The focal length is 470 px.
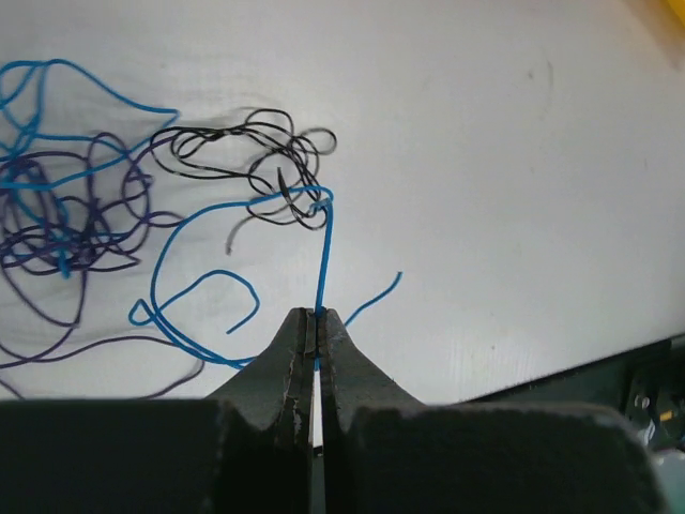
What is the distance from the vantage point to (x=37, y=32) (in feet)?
0.598

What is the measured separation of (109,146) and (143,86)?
0.102 ft

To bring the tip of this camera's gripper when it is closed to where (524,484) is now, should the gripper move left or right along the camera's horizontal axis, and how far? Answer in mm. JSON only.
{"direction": "right", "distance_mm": 21}

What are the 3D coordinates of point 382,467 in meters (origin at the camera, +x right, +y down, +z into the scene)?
(0.003, 0.014, 0.030)

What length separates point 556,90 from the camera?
0.989 ft

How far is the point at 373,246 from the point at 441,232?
49 mm

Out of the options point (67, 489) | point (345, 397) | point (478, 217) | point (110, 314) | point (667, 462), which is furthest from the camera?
point (667, 462)

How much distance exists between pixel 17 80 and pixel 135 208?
69 millimetres

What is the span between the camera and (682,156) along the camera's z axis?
0.373 m

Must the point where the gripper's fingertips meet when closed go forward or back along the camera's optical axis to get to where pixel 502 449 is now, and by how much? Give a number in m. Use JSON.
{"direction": "back", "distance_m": 0.118}

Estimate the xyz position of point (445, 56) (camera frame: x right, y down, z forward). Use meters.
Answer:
(0.057, -0.113, 0.262)

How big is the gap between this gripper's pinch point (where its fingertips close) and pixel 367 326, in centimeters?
15.1

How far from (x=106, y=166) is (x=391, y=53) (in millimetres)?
155

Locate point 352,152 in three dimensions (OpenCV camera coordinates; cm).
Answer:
(0.5, -5.8, 25.6)

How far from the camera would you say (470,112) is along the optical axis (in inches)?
11.00

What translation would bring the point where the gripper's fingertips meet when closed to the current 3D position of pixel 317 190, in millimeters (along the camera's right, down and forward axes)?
(-6, -56, 104)

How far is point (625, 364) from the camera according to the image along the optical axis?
17.03 inches

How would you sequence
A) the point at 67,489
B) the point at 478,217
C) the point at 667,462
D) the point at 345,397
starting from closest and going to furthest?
the point at 67,489
the point at 345,397
the point at 478,217
the point at 667,462

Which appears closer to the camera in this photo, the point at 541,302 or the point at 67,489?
the point at 67,489

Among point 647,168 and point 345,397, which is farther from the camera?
point 647,168

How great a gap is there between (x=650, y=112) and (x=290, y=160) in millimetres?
276

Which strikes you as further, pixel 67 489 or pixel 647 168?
pixel 647 168

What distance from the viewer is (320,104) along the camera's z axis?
0.788ft

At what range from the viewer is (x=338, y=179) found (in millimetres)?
257

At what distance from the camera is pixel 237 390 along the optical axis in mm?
80

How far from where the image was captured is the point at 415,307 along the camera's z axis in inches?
12.11

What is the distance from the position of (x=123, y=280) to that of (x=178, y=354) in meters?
0.052
